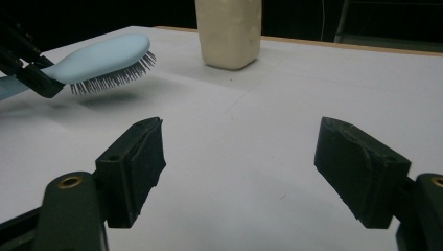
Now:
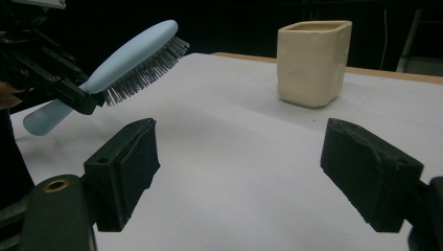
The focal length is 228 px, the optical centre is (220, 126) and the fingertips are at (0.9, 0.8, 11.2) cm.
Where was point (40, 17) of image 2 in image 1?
out of view
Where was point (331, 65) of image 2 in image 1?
[243, 27]
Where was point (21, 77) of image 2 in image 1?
out of view
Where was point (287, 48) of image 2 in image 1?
[204, 11]
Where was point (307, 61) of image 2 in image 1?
[221, 23]
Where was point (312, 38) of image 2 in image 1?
[223, 0]
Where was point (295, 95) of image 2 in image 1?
[217, 59]
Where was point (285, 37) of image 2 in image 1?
[201, 0]
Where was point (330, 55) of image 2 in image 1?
[240, 18]
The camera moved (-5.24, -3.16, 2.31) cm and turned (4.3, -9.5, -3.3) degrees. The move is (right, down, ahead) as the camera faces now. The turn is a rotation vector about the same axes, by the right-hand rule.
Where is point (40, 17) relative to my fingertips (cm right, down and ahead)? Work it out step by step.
In image 1: out of view, so can't triangulate
Depth ≈ 22.8 cm
Right of the camera ≈ -18.3 cm
Down from the camera ≈ -11.0 cm
Offset = (right, down, depth) − fingertips = (-18.3, -11.0, 22.8) − (0.9, 0.8, 11.2) = (-19.2, -11.8, 11.6) cm
If I closed now, would that point be between the fingertips? no
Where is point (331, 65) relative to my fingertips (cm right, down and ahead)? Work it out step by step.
In image 1: (243, 27)
Lens distortion: small
Without the rotation = (243, 27) rotated by (-4.3, 9.5, 3.3) degrees = (286, 46)
Disparity in x = 286 − 331 = -45 px
Pixels from centre = 286 − 220 = 66 px
Depth = (focal length × move right − pixels from centre × move ahead) / disparity = (228 × (-5.24) − 66 × 2.31) / (-45) = (-1194.72 − 152.46) / (-45) = -1347.18 / (-45) = 29.9 cm
Right of the camera ≈ 14.7 cm
Down from the camera ≈ -8.0 cm
Offset = (right, down, depth) − fingertips = (14.7, -8.0, 29.9) − (0.9, 0.8, 11.2) = (13.8, -8.8, 18.7) cm
If I closed now, would that point be between the fingertips? no
